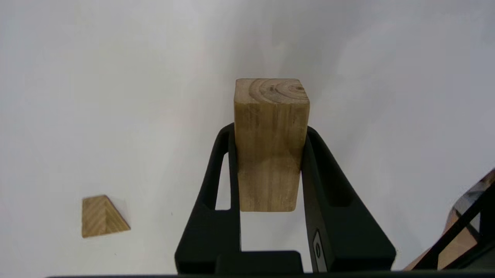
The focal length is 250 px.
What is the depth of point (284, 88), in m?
0.102
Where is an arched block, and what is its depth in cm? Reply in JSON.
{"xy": [270, 144], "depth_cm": 10.1}
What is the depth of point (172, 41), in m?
0.153
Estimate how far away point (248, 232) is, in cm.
24.0
